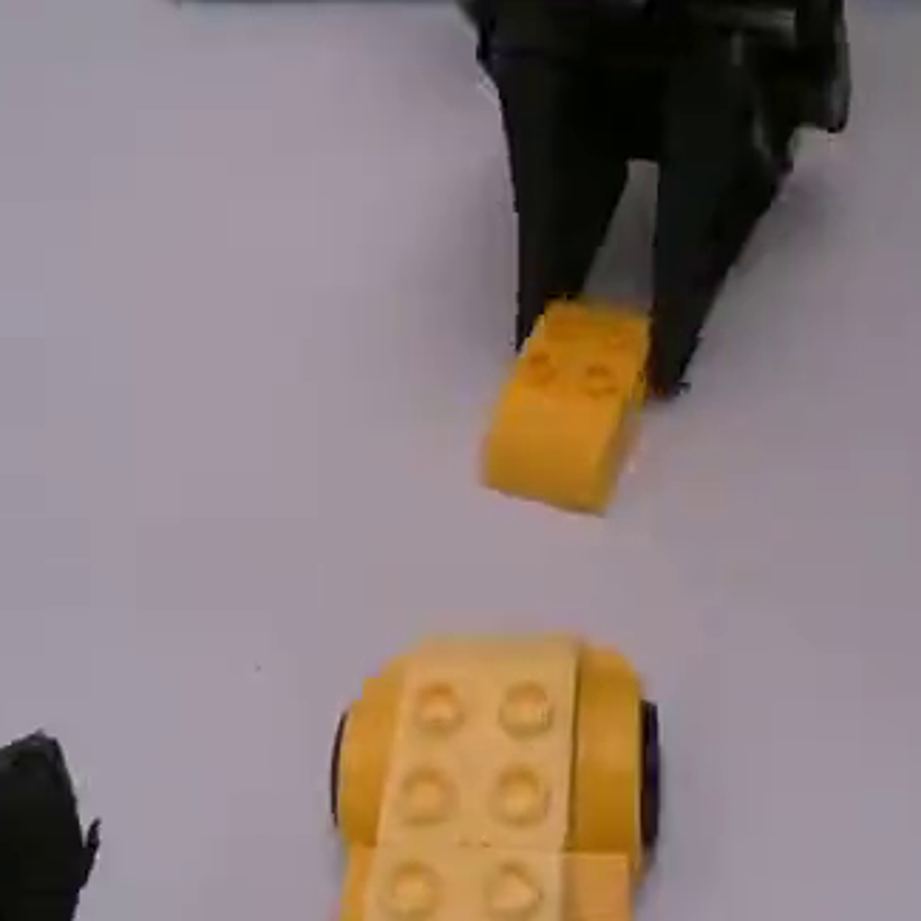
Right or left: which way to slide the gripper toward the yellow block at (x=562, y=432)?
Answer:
Pretty sure it's left.
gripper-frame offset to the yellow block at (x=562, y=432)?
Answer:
Move the gripper 1.3 cm left, 5.5 cm down and 16.9 cm forward.
